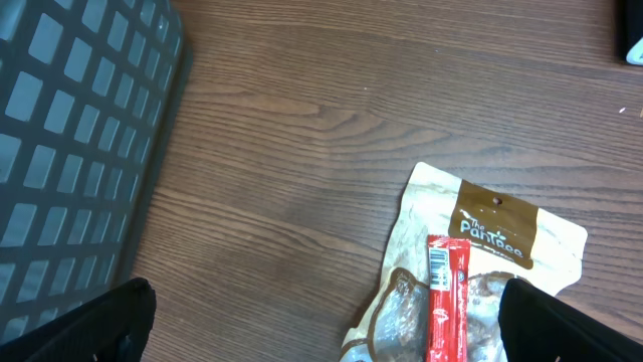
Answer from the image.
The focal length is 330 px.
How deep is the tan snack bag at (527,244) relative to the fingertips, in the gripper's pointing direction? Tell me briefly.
Estimated 15.0 cm.
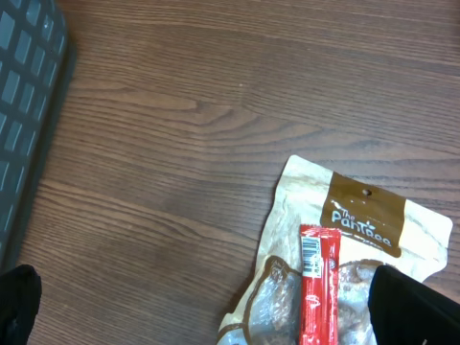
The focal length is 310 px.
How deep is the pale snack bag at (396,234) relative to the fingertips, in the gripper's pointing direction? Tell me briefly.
Estimated 14.7 cm.
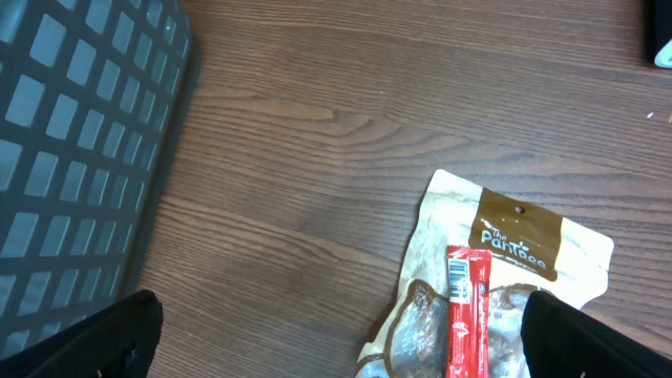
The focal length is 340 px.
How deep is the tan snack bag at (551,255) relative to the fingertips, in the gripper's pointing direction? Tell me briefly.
Estimated 15.0 cm.
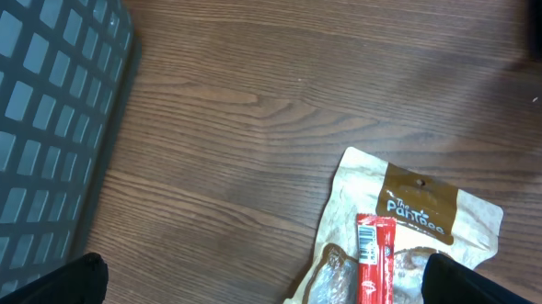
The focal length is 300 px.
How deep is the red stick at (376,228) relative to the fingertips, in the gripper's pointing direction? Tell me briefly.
Estimated 13.9 cm.
